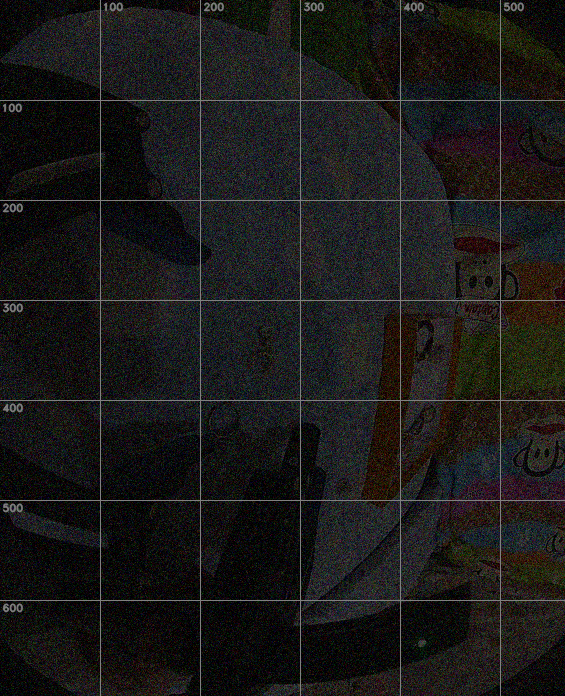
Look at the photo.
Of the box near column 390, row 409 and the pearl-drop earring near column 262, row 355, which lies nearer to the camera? The pearl-drop earring.
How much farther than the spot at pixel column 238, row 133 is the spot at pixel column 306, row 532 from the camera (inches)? 1.2 in.
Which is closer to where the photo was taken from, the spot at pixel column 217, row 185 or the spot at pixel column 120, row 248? The spot at pixel column 120, row 248.
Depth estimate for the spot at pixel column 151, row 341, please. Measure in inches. 4.4 in.
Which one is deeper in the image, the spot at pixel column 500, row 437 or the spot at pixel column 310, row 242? The spot at pixel column 500, row 437.
